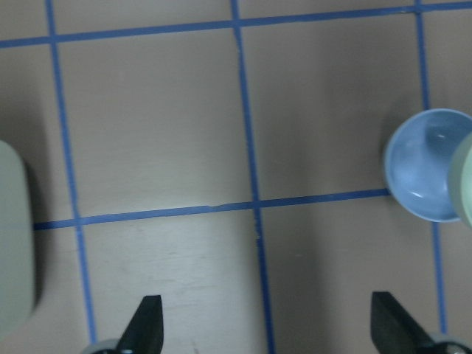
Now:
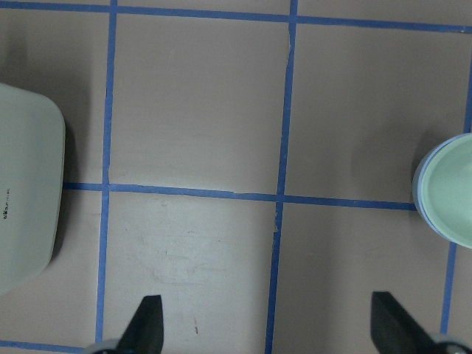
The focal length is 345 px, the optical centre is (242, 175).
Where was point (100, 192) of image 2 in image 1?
[73, 228]
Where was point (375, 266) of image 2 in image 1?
[362, 256]
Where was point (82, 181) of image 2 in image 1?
[51, 219]
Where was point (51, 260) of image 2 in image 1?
[36, 305]
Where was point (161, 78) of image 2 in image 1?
[115, 103]
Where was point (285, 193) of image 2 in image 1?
[261, 198]
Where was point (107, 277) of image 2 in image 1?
[94, 313]
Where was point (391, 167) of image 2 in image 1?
[361, 155]
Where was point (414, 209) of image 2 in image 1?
[388, 194]
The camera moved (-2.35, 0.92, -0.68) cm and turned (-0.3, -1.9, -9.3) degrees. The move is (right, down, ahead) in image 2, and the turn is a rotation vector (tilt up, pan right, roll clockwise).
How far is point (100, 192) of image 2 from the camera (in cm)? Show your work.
Same point in image 1: (73, 228)
Lens distortion: small
With the camera's turn undone = (73, 228) rotated by (0.3, 1.9, 9.3) degrees = (81, 199)
Disparity in x = 81 - 100 = -19 px
Pixels from centre = 81 - 242 = -161 px
Depth = (focal length * move right - pixels from centre * move ahead) / disparity = (345 * (-2.35) - (-161) * (-0.68)) / (-19) = (-810.75 - 109.48) / (-19) = -920.23 / (-19) = 48.4 cm
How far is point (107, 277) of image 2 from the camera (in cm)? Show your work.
Same point in image 1: (94, 313)
Lens distortion: small
With the camera's turn undone = (94, 313) rotated by (0.3, 1.9, 9.3) degrees = (88, 285)
Disparity in x = 88 - 107 = -19 px
Pixels from centre = 88 - 242 = -154 px
Depth = (focal length * move right - pixels from centre * move ahead) / disparity = (345 * (-2.35) - (-154) * (-0.68)) / (-19) = (-810.75 - 104.72) / (-19) = -915.47 / (-19) = 48.2 cm
